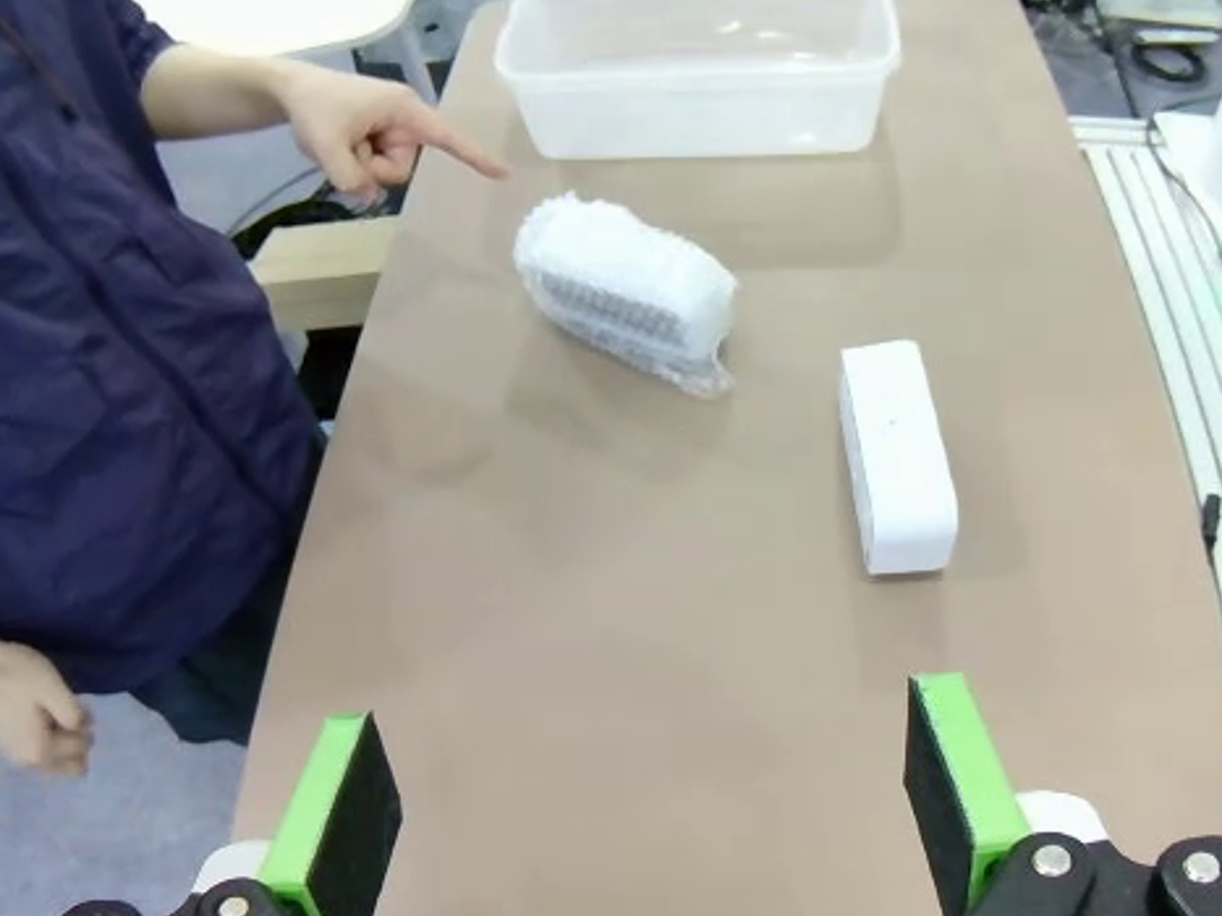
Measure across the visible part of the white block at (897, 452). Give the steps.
Actual span ≈ 13.9 cm
Opposite edges: (879, 344), (917, 571)
Span in the image = √((917 − 879)² + (571 − 344)²) = 230 px
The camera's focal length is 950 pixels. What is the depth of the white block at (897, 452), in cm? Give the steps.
Distance from the camera = focal length × actual span ÷ span in the image = 950 × 13.9 ÷ 230 = 57.4 cm
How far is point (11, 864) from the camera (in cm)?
136.9
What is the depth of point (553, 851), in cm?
48.6
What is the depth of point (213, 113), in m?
0.616
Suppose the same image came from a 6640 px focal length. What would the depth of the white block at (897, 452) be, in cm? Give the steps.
Distance from the camera = focal length × actual span ÷ span in the image = 6640 × 13.9 ÷ 230 = 401.3 cm
